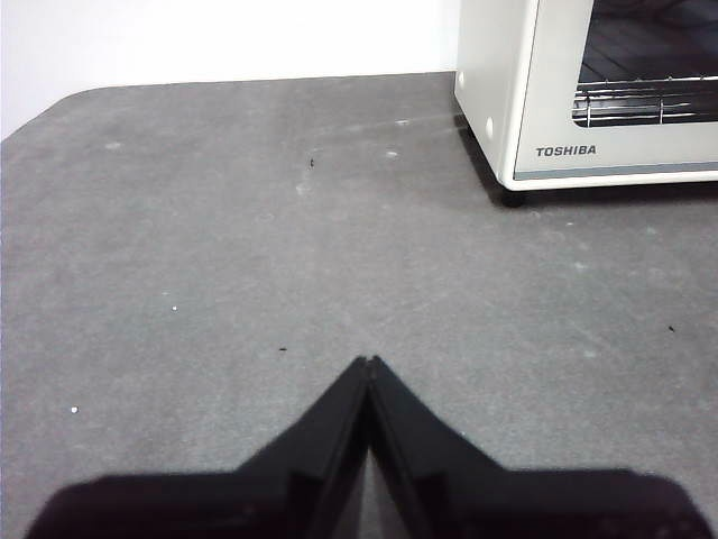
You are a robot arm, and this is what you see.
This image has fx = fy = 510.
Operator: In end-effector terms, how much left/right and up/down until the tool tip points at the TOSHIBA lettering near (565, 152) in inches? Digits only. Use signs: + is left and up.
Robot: (-5.4, 0.9)
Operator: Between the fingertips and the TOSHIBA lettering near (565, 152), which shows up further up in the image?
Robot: the TOSHIBA lettering near (565, 152)
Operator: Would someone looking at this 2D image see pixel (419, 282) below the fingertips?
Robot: no
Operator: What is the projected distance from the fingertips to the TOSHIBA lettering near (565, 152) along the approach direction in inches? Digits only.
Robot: 10.1
